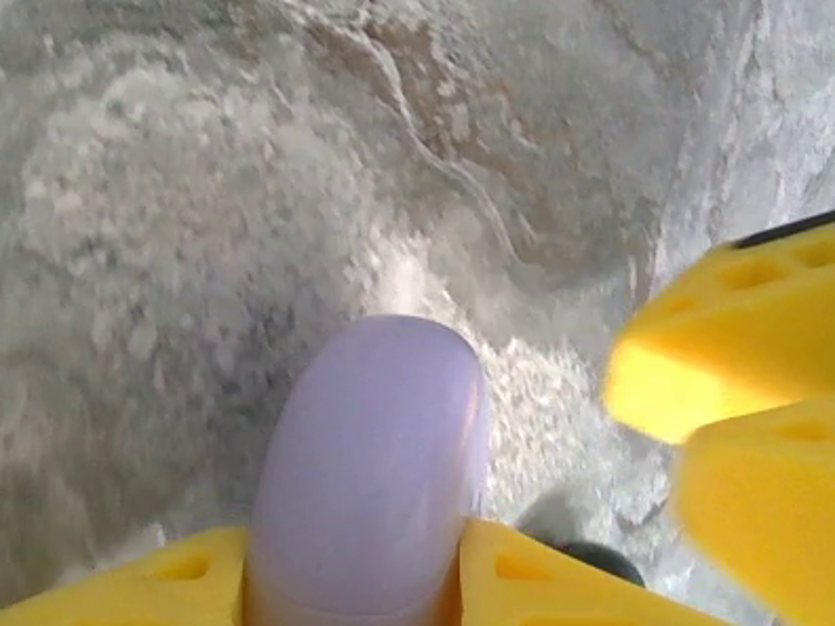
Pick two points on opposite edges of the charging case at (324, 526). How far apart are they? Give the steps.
True size ≈ 2.0 cm
Opposite edges: (251, 513), (456, 552)
Size in the image = sqrt((456 - 251)^2 + (552 - 513)^2) = 209 px
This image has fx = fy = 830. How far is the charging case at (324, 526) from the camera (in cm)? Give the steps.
Distance = focal length * true size / size in the image = 830 * 2.0 / 209 = 7.9 cm
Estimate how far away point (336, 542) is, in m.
0.075
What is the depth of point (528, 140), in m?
0.150
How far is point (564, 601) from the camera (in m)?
0.071
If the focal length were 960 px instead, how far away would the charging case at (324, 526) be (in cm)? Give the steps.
Distance = focal length * true size / size in the image = 960 * 2.0 / 209 = 9.2 cm
